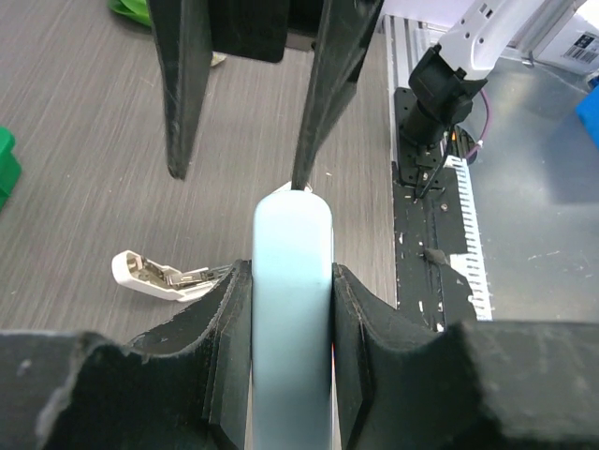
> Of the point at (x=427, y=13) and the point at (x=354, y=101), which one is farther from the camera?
the point at (x=427, y=13)
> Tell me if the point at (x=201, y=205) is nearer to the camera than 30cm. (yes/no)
no
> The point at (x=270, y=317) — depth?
approximately 12.0cm
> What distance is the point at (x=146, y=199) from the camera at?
approximately 46.9cm
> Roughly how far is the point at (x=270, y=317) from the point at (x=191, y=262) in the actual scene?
approximately 34.2cm
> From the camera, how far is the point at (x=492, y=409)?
approximately 3.4cm
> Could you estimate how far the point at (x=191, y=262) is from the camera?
approximately 44.0cm
